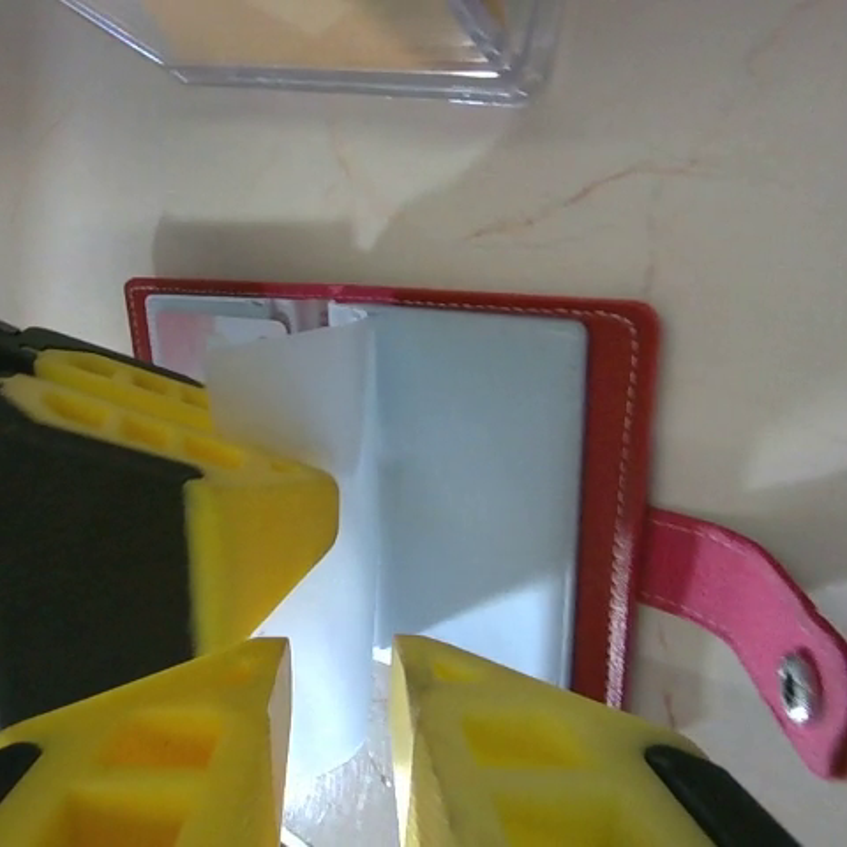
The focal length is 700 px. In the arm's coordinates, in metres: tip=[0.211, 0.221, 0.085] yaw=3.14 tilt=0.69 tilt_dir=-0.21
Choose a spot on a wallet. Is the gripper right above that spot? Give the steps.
Wallet: at (509, 406)
Where the gripper would land: (548, 503)
Offset right in the image ≈ -0.010 m
Offset up in the image ≈ 0.019 m
Image right, in the arm's axes = (cos(yaw), sin(yaw)) = (cos(3.14), sin(3.14)) = (-1.000, 0.002)
Image up, in the arm's axes = (-sin(yaw), cos(yaw)) = (-0.002, -1.000)
Move = offset right * image right + offset up * image up = -0.010 * (-1.000, 0.002) + 0.019 * (-0.002, -1.000) = (0.010, -0.019) m
Target = tip + move = (0.211, 0.221) + (0.010, -0.019) = (0.221, 0.202) m
Length of the move = sqrt(0.010^2 + (-0.019)^2) = 0.021 m
Lined up (within 0.02 m)? 0.021 >= 0.02, so no
